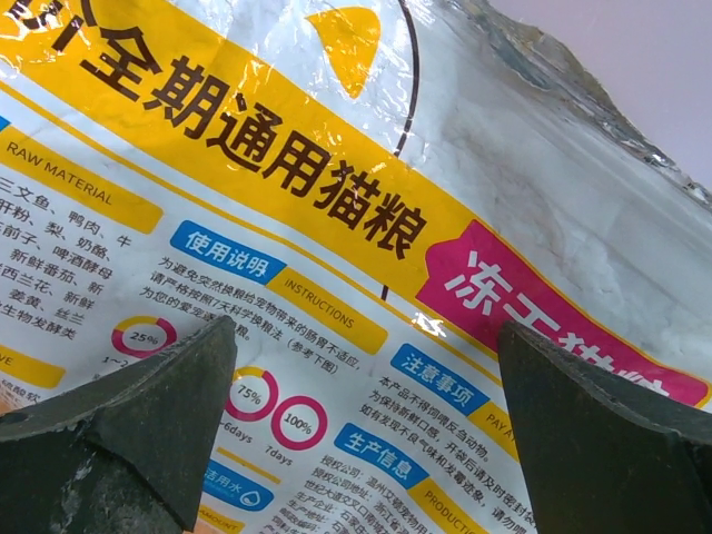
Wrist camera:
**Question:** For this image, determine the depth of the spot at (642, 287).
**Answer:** About 0.144 metres.

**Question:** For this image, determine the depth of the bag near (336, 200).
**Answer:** About 0.136 metres.

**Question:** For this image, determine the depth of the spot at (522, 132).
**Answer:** About 0.133 metres.

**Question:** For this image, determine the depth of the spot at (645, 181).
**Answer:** About 0.133 metres.

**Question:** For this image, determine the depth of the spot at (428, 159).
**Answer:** About 0.135 metres.

